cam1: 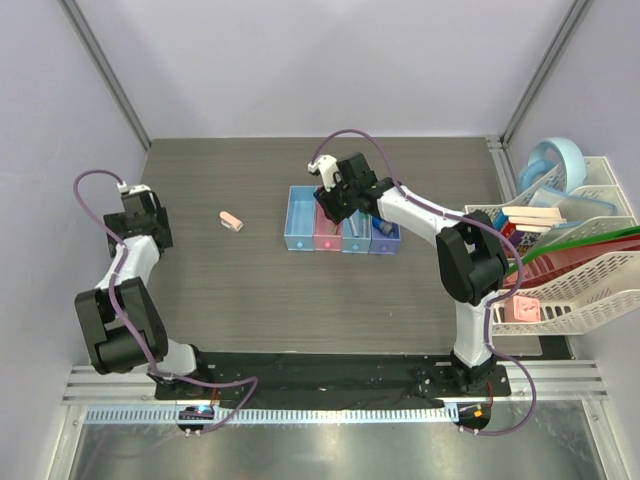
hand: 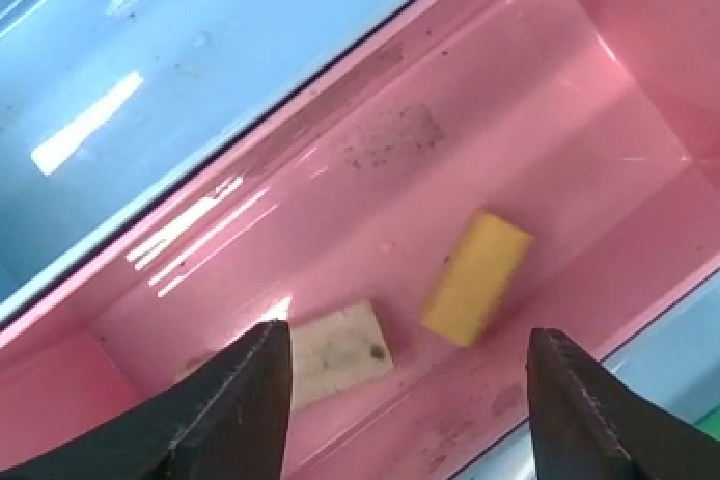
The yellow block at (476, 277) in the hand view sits 8 in from the camera.
